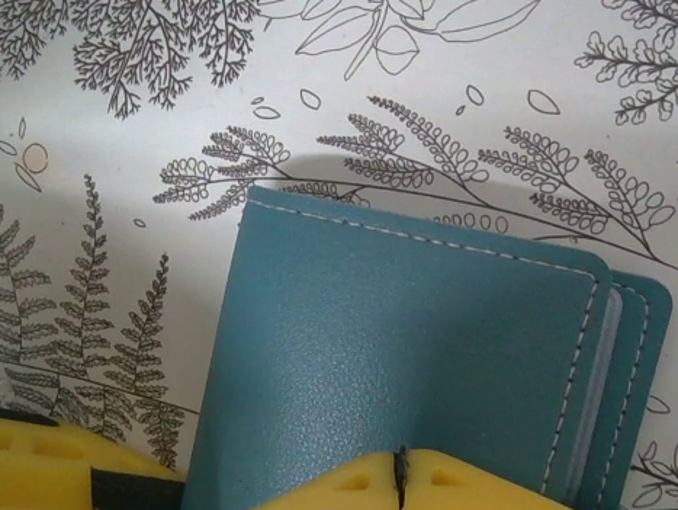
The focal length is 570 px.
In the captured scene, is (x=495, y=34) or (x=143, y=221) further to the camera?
(x=143, y=221)

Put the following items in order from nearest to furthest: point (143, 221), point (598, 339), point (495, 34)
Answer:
point (598, 339), point (495, 34), point (143, 221)

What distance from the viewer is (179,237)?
0.433 ft

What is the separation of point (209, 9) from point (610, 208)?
0.096 m

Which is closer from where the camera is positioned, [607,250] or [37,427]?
[607,250]

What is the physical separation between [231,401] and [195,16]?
0.278ft

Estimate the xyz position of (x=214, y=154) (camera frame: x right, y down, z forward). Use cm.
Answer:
(-2.7, -2.2, 12.9)

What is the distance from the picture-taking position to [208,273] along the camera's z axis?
129mm

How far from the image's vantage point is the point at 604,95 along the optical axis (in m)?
0.103

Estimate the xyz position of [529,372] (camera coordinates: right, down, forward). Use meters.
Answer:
(0.031, 0.019, 0.091)

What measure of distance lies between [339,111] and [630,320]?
0.071m

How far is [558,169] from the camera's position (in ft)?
0.345

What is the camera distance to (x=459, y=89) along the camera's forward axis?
0.111m

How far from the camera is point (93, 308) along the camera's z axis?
13.9 cm

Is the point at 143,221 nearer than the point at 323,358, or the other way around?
the point at 323,358

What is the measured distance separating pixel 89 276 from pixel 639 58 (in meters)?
0.128

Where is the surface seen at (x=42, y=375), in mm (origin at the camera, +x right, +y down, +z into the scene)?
(-72, 30, 144)

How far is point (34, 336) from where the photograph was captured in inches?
5.71

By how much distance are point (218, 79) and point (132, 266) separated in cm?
4.7

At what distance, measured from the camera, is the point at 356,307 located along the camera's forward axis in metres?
0.103

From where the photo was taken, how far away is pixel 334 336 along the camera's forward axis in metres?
0.104

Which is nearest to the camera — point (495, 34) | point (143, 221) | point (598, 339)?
point (598, 339)

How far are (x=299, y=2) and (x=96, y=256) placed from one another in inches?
2.94
